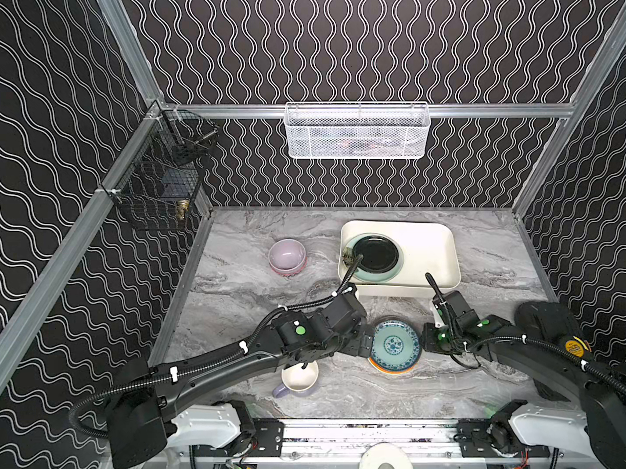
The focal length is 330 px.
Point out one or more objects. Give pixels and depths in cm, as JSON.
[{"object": "white tape roll", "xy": [393, 454], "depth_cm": 73.6}]
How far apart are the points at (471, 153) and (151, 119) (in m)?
0.971
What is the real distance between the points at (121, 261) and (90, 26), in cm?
51.9
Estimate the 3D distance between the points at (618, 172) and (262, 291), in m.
0.997
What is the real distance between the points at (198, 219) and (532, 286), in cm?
118.1
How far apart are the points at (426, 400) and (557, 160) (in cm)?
84.5
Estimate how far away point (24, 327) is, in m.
0.518
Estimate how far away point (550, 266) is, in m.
1.084
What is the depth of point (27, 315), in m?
0.529
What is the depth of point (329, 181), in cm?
117.5
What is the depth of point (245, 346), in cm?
49.1
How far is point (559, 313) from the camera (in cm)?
89.5
